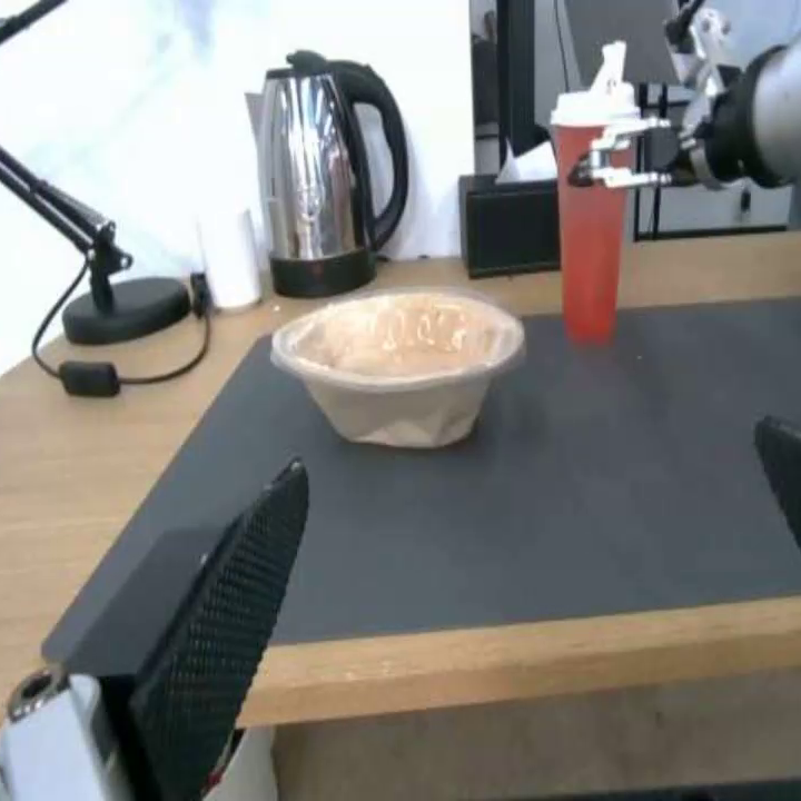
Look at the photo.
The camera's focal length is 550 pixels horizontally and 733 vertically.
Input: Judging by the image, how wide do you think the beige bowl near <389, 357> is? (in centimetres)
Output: 17.4
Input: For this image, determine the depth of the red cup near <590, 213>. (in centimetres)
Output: 54.5
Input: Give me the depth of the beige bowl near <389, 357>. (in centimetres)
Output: 51.1
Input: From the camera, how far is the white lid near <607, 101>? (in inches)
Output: 20.3
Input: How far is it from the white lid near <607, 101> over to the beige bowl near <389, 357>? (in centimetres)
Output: 27.5
